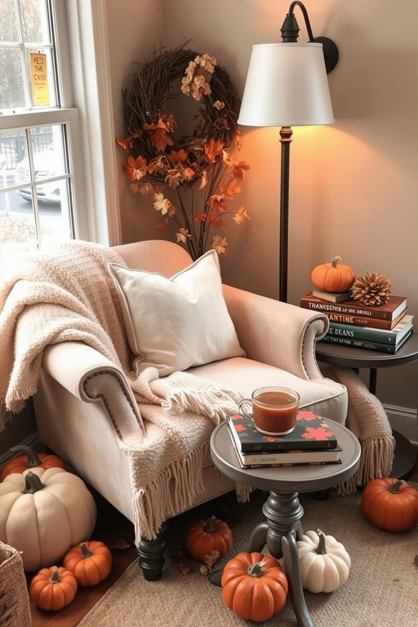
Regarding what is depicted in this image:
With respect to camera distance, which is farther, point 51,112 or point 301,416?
point 51,112

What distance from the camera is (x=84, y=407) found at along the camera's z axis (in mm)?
2018

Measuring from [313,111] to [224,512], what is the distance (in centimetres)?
143

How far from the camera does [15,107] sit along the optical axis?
2.33 meters

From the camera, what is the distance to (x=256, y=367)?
7.75 feet

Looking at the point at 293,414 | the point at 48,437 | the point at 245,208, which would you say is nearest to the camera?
the point at 293,414

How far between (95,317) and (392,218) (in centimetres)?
124

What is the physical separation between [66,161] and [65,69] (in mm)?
337

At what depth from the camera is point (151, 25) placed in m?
2.81

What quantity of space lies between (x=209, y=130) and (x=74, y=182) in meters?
0.59

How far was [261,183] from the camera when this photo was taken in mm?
2881

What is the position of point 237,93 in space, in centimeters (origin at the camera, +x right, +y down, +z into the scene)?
(12, -92, 280)

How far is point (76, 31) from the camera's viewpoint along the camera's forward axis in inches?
97.6

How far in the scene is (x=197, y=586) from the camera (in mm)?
1974

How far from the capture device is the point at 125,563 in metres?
2.07

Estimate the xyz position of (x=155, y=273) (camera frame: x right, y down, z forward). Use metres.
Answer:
(-0.20, -0.15, 2.45)

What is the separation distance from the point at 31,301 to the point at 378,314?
1.19m

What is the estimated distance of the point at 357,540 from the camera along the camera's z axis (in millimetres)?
2168

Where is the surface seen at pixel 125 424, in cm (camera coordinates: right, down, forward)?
(-24, 32, 190)

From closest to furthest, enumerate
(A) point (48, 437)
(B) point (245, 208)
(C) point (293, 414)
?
(C) point (293, 414), (A) point (48, 437), (B) point (245, 208)

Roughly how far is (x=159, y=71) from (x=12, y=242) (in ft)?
3.01

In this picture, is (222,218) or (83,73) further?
(222,218)
